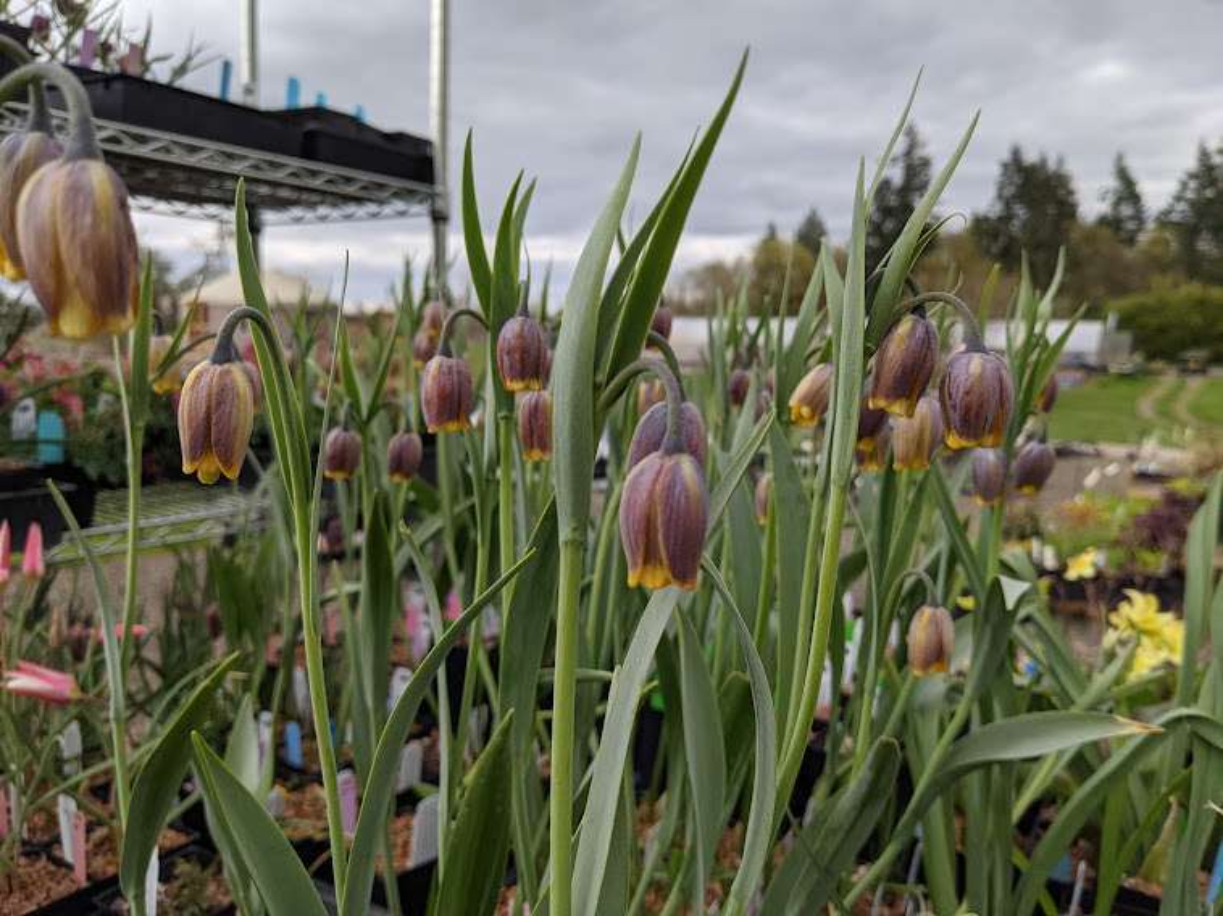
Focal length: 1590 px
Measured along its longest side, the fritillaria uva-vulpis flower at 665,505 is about 46 mm.
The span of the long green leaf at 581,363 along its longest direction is 88 mm.
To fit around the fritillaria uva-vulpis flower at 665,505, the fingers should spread 19 mm.
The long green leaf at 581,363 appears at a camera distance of 340 mm.
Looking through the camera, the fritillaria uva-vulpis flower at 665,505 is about 339 mm away.
